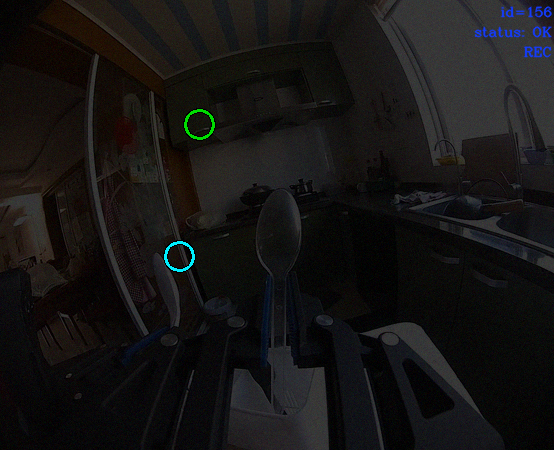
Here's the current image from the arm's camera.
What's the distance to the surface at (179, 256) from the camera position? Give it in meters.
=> I'd say 1.61 meters.
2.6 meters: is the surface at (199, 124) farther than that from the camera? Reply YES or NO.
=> NO
